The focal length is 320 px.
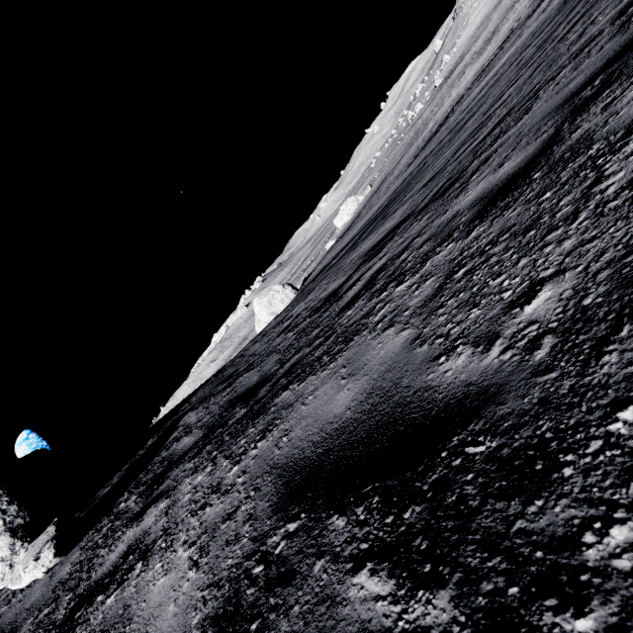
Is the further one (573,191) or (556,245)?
(573,191)

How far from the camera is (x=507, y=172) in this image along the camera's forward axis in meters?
2.87

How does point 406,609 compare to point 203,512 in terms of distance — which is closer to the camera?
point 406,609

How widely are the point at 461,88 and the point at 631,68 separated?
41.2 m

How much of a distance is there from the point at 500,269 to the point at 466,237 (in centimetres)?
91

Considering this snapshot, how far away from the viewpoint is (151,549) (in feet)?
8.54

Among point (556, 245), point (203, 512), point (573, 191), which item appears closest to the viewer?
point (556, 245)

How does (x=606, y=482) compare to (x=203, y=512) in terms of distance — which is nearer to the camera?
(x=606, y=482)

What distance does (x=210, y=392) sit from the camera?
905 centimetres

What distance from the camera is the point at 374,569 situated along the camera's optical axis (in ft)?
2.98

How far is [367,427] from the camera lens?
5.02ft

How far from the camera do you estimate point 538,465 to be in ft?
2.50

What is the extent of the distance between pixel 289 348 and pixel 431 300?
389 centimetres

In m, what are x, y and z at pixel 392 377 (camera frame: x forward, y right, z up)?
(1.73, 0.41, -0.33)

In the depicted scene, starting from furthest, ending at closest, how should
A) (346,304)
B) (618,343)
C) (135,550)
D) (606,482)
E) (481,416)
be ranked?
(346,304), (135,550), (481,416), (618,343), (606,482)

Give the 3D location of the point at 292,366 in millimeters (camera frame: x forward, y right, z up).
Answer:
(4113, -315, -649)

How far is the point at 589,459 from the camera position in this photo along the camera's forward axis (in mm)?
687

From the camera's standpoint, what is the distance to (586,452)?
0.70 meters

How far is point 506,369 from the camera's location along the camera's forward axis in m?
1.09

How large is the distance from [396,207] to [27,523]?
1226 cm

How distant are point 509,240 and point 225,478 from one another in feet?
8.68

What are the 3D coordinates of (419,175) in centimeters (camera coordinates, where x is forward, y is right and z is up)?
(1157, 378, 515)

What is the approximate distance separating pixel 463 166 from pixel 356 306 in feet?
10.7
